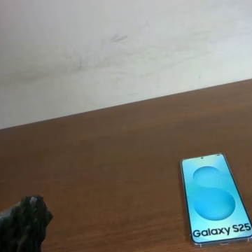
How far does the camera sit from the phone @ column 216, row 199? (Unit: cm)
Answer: 27.8 cm.
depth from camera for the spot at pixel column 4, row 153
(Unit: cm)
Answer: 56.5 cm.
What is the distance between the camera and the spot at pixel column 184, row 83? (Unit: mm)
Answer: 596 mm.
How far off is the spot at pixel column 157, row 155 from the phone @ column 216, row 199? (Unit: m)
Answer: 0.145 m.
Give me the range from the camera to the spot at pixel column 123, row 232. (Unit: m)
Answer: 0.287 m.
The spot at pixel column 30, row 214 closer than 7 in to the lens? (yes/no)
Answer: Yes.
